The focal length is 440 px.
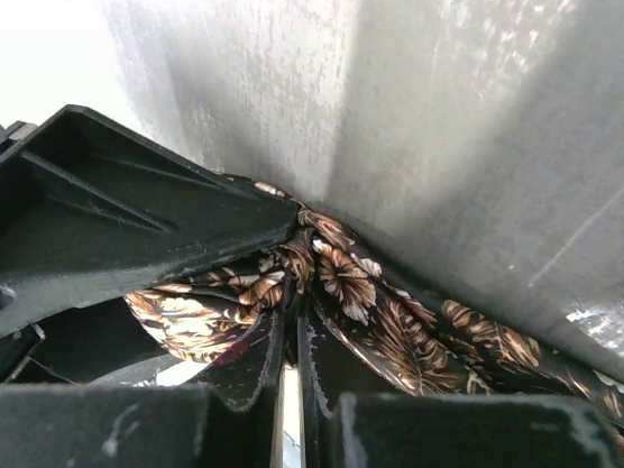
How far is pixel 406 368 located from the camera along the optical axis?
11.0 cm

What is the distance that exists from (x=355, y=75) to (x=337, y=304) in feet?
0.203

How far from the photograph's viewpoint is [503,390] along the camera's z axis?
0.334 ft

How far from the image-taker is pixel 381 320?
0.115 m

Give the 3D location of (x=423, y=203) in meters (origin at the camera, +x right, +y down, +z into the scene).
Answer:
(0.024, -0.007, 0.096)

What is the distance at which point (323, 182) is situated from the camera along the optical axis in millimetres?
118

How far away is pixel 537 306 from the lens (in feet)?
0.293

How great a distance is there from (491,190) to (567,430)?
5.6 centimetres

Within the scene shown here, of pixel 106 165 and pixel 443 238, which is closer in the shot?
pixel 443 238

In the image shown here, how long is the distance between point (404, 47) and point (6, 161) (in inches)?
4.46

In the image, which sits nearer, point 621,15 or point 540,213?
point 621,15

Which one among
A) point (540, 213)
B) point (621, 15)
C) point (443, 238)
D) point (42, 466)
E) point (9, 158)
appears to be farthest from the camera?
point (9, 158)

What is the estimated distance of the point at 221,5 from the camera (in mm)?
106

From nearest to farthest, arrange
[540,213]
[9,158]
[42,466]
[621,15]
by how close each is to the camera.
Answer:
[42,466]
[621,15]
[540,213]
[9,158]

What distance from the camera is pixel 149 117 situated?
177 millimetres

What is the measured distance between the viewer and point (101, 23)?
0.159 metres

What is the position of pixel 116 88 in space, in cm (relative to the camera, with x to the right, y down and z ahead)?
(-8.3, -6.2, 18.5)

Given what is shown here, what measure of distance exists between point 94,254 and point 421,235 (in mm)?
88

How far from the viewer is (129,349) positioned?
14.5 centimetres

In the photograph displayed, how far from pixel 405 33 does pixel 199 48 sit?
0.070m

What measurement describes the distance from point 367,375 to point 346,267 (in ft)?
0.135

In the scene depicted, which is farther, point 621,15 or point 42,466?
point 621,15

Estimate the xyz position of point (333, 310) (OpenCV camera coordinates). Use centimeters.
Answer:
(0.6, 2.1, 12.4)
